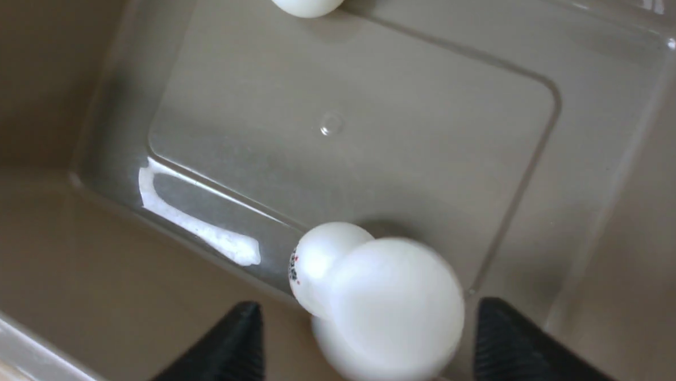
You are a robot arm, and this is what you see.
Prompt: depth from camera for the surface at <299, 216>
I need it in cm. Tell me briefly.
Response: Roughly 23.4 cm.

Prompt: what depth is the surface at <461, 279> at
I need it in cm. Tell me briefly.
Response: 21.3 cm or so.

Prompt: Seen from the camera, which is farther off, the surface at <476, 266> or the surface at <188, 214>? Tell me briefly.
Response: I think the surface at <188, 214>.

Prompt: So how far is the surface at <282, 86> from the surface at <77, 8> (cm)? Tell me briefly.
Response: Somewhere around 10.0 cm.

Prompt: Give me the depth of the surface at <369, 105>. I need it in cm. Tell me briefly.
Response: Approximately 22.5 cm.

